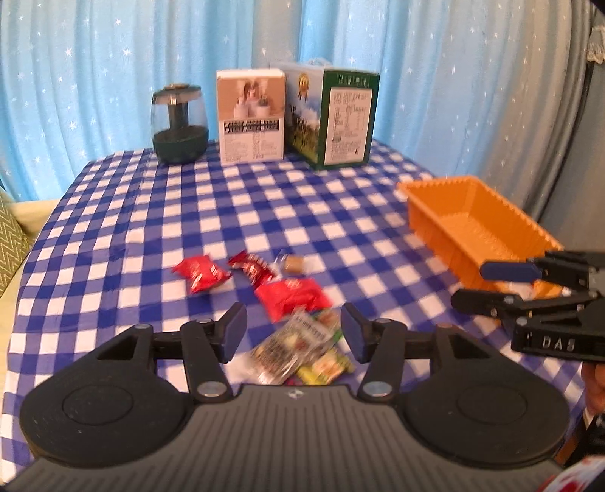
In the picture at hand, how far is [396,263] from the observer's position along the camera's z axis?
0.349 meters

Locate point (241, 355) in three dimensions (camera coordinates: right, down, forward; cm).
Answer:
(-4.9, 10.6, 24.1)

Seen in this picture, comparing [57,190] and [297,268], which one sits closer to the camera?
[297,268]

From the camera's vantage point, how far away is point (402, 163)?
0.605 meters

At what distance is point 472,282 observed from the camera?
296 millimetres

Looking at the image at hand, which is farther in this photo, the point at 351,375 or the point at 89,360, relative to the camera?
the point at 351,375

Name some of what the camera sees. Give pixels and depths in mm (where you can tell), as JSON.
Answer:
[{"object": "green box", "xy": [335, 114], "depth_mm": 470}, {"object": "blue checked tablecloth", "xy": [265, 197], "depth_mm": 449}, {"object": "dark green glass jar", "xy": [180, 125]}, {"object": "small tan sweet", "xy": [292, 263], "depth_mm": 325}, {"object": "clear mixed packet", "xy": [299, 346]}, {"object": "bigger red packet", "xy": [293, 297], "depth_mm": 274}]

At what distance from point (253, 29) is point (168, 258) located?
60.9 cm

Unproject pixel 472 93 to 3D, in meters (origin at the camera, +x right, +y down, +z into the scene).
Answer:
(0.600, -0.492, 0.725)

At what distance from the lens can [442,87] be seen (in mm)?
732

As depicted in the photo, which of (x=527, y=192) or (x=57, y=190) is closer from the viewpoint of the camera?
(x=57, y=190)

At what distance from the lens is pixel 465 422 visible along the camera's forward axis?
0.139ft

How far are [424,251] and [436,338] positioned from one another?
322 millimetres

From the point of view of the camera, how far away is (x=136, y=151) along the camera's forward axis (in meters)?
0.611

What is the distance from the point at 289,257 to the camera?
1.091 ft

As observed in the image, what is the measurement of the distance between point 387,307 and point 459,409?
0.848 ft

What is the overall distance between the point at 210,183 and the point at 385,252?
316 millimetres

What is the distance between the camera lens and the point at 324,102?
44.9cm
